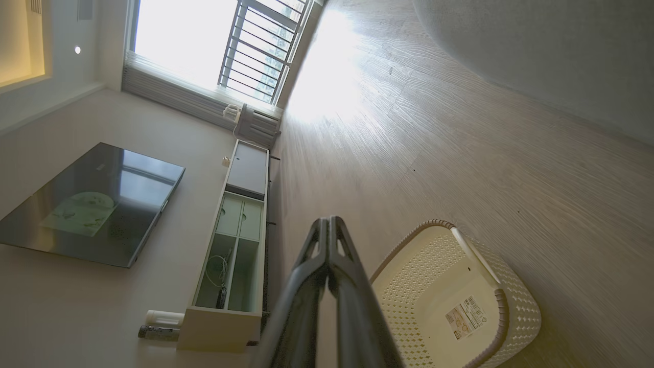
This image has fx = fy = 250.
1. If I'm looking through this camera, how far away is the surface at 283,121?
Somewhere near 340.2cm.
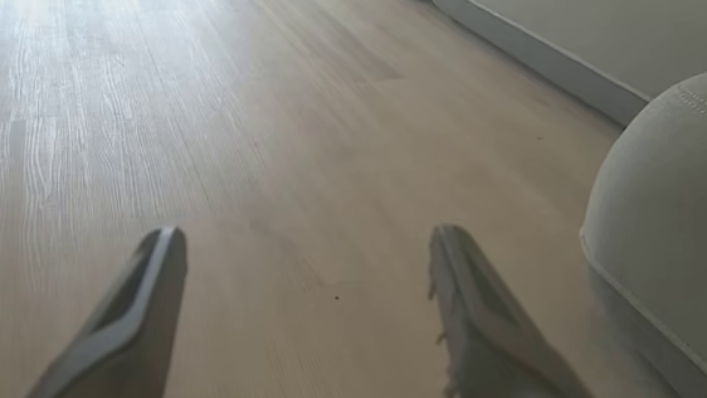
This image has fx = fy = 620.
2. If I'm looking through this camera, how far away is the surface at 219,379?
Somewhere near 70.9cm.
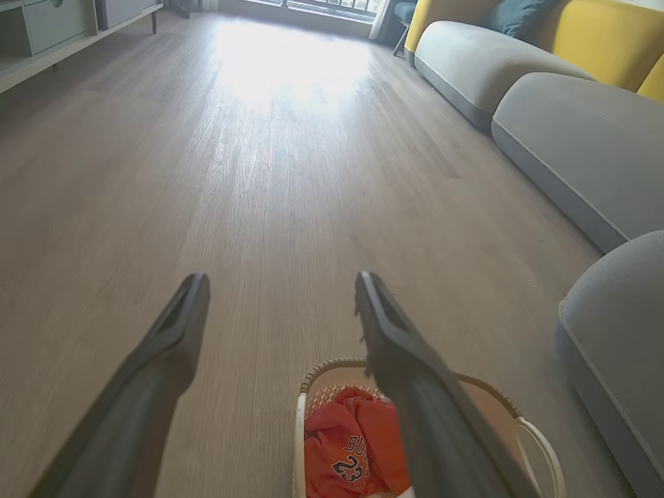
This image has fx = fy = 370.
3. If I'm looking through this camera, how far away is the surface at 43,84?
Somewhere near 129.2cm.
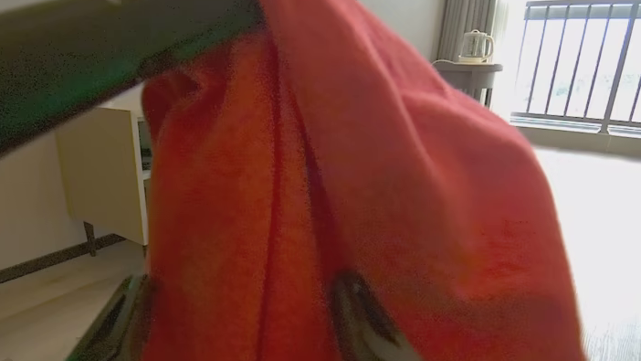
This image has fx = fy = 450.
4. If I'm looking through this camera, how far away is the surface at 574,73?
Somewhere near 340.1cm.
